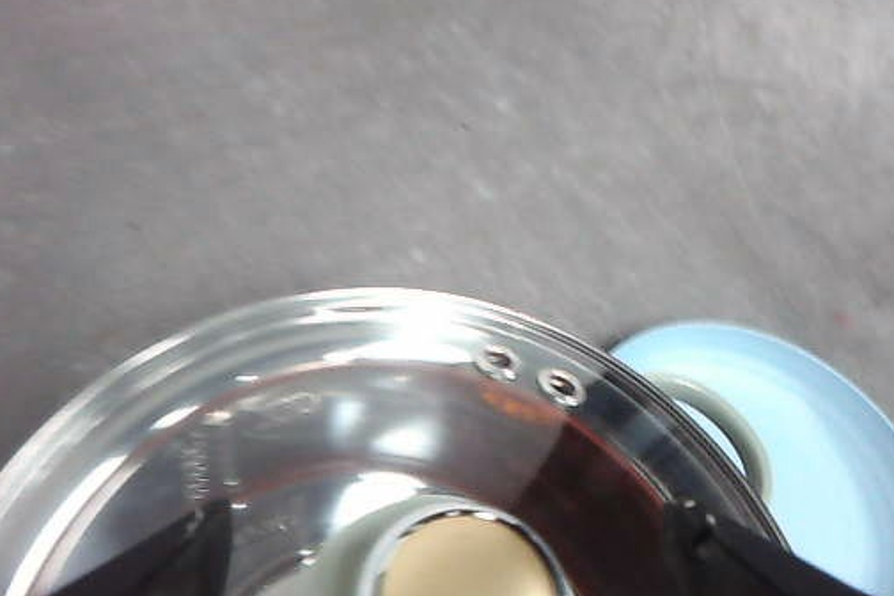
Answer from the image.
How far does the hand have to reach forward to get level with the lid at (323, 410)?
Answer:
13.8 cm
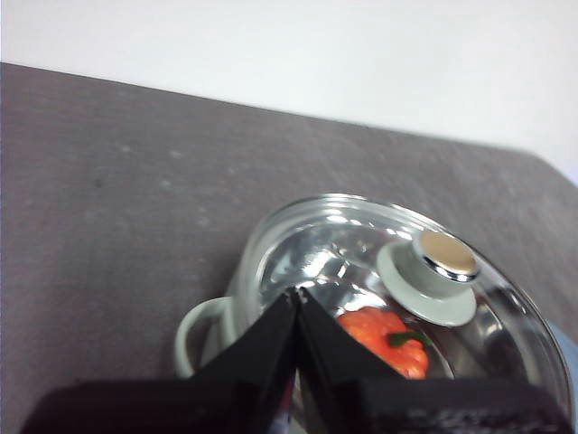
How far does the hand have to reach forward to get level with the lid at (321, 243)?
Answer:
21.5 cm
